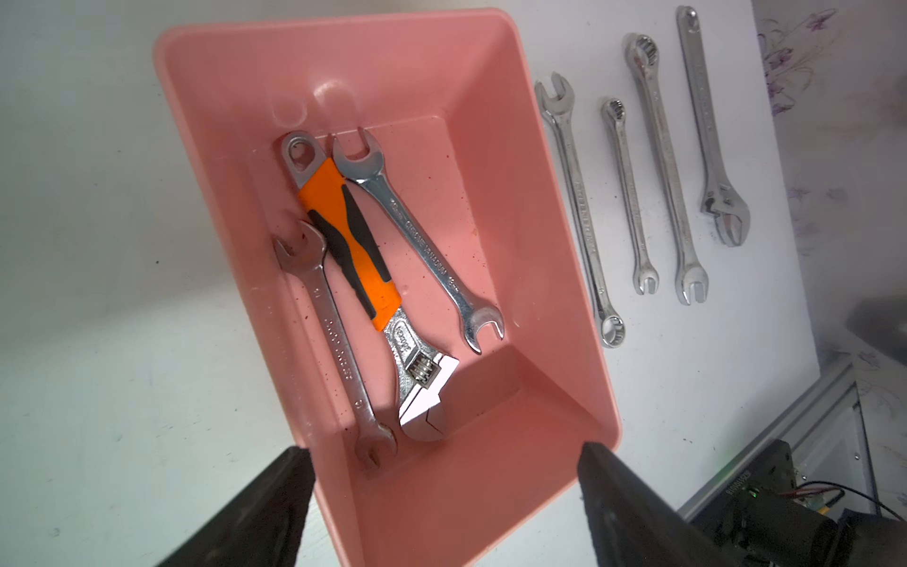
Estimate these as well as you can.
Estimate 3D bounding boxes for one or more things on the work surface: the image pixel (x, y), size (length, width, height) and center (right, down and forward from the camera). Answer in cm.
1. silver adjustable wrench: [423, 371]; [20.4, 4.6, 1.6]; [-4.7, 0.4, 21.0] cm

